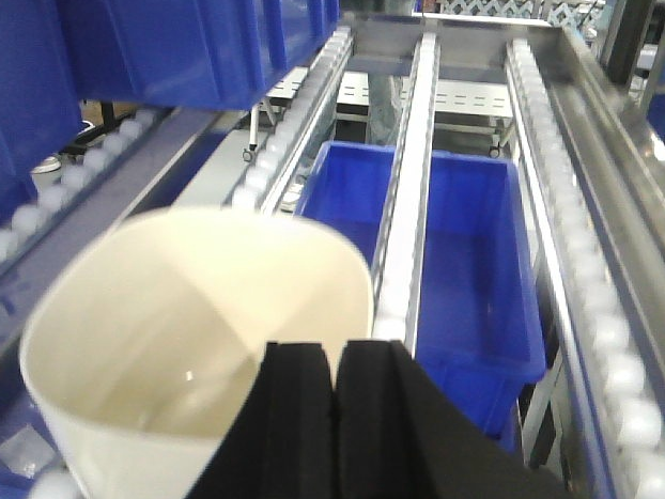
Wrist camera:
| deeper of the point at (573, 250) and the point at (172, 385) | point at (573, 250) |
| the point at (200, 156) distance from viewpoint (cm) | 53 |
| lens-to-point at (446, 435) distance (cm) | 8 |
